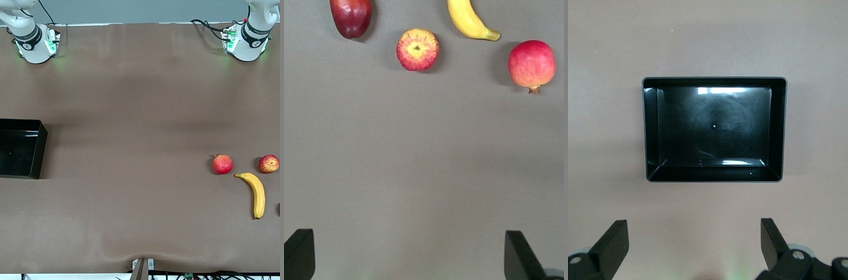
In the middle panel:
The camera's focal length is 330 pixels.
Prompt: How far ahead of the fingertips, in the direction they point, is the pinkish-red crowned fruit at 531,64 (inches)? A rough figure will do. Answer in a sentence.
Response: The gripper's remaining advance to be level with the pinkish-red crowned fruit at 531,64 is 14 inches.

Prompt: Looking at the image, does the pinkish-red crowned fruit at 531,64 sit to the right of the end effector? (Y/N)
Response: Y

